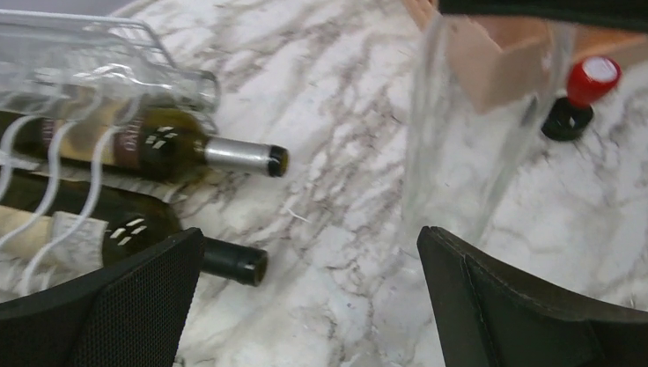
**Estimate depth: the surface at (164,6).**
Roughly 0.536 m from the viewpoint.

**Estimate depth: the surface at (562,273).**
Roughly 0.301 m from the viewpoint.

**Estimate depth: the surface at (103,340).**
Roughly 0.083 m from the viewpoint.

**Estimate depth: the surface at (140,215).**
Roughly 0.303 m from the viewpoint.

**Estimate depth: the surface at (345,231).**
Roughly 0.343 m from the viewpoint.

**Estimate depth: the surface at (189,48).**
Roughly 0.487 m from the viewpoint.

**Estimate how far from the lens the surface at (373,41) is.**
Somewhere near 0.448 m.

